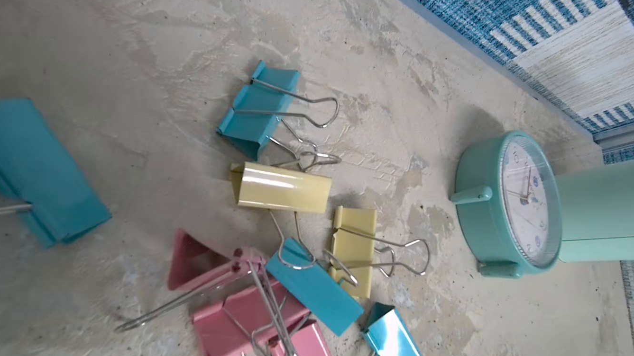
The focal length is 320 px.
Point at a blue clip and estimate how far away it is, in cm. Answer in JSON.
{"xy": [389, 339], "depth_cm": 19.4}
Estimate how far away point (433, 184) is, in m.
0.27
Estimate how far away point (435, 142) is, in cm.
28.2
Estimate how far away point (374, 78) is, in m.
0.25
